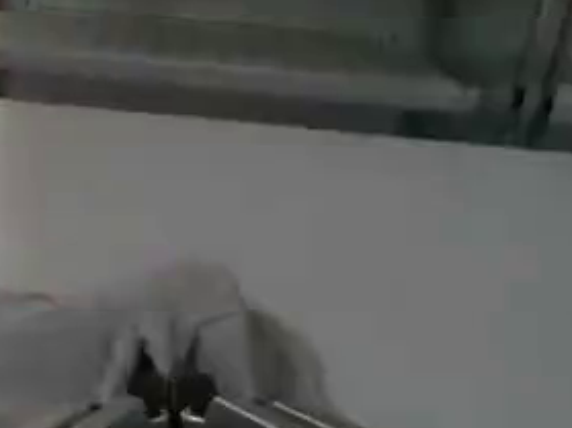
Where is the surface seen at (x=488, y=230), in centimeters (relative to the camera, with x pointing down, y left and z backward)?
(1.1, -12.9, -47.7)

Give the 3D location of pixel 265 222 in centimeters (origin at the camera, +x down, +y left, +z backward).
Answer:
(0.5, 1.4, -43.0)

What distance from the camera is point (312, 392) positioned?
0.915 feet

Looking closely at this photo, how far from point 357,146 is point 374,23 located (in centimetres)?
96.9

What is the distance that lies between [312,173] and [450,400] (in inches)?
10.27

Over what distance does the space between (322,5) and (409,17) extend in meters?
0.18

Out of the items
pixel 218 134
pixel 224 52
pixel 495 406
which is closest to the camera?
pixel 495 406

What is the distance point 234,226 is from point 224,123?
22.2cm

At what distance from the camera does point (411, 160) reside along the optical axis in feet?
1.95

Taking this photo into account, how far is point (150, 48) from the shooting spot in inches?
47.37

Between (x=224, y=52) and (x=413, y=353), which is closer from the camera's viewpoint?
(x=413, y=353)

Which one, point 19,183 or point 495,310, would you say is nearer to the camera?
point 495,310

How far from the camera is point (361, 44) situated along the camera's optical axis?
1451mm

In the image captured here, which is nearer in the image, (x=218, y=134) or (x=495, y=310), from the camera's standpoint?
(x=495, y=310)

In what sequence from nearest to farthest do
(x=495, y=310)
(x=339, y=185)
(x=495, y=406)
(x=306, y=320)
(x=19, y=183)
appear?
(x=495, y=406) → (x=306, y=320) → (x=495, y=310) → (x=19, y=183) → (x=339, y=185)

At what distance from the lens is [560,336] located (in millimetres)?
360

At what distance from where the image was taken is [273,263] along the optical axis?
1.249 ft

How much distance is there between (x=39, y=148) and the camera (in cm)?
49.6

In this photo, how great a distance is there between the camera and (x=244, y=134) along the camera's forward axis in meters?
0.60

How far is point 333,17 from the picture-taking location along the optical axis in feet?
4.92

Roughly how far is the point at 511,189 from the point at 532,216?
2.03 inches

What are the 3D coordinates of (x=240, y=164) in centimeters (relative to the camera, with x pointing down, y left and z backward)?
(-3.7, 3.6, -52.3)

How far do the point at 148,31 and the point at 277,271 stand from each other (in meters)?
1.06
